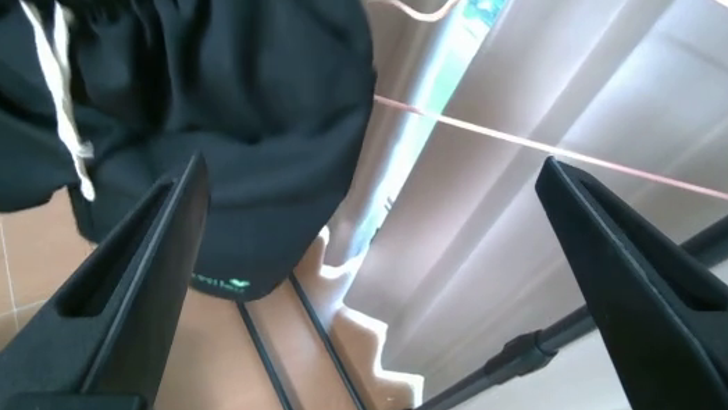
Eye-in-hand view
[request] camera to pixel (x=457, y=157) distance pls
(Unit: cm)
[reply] 72.1
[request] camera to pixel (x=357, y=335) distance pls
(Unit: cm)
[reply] 124.5
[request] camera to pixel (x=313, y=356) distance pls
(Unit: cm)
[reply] 118.4
